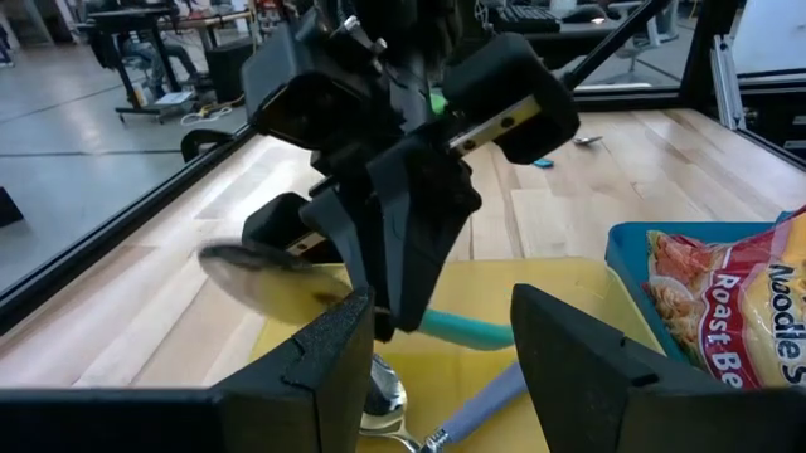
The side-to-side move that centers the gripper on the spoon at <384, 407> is 22 mm to the left.
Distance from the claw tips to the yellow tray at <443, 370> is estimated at 164 mm.
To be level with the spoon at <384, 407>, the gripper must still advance 73 mm.
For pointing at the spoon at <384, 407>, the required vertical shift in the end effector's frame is down.
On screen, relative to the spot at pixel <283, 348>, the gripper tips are higher.
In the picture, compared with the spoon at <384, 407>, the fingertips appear higher.
